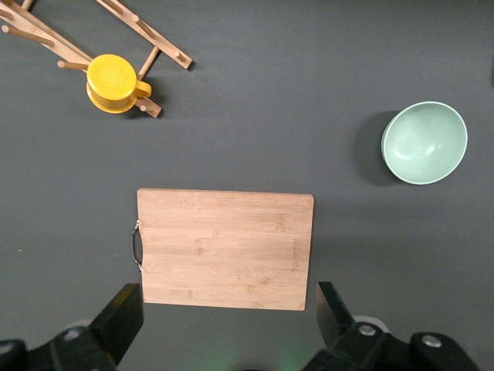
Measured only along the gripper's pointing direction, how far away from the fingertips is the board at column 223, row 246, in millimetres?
407 mm
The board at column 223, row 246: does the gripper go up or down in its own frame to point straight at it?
down
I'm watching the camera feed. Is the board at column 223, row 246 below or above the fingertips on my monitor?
above
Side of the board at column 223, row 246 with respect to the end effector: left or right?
left
